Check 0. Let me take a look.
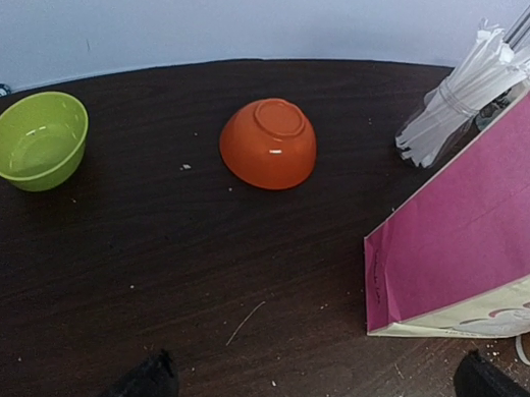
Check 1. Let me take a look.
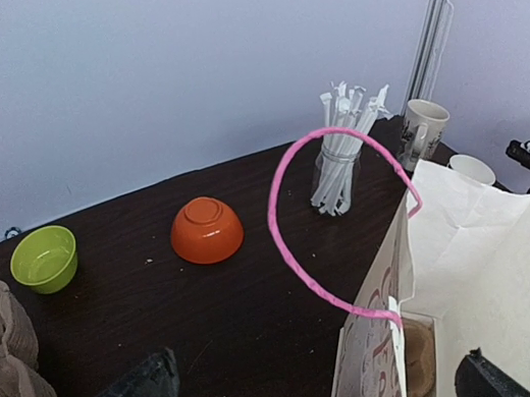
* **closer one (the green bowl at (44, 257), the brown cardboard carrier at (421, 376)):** The brown cardboard carrier.
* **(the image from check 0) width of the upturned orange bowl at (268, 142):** 10.9 centimeters.
